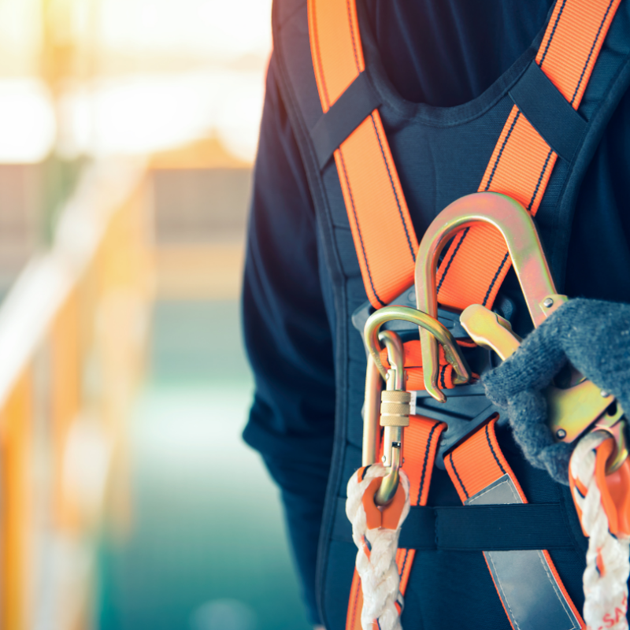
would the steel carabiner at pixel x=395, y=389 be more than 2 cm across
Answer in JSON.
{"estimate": true}
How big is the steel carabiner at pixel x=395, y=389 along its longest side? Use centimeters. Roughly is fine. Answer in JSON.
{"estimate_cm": 11}
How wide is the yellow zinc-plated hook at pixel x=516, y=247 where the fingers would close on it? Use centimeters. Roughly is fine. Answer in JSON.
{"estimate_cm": 11}
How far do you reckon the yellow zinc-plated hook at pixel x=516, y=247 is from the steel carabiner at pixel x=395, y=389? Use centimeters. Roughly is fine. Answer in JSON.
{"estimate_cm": 10}
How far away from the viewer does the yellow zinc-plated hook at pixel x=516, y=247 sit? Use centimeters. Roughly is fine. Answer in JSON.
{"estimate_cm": 56}
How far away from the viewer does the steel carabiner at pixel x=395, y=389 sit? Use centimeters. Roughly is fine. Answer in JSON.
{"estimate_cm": 58}
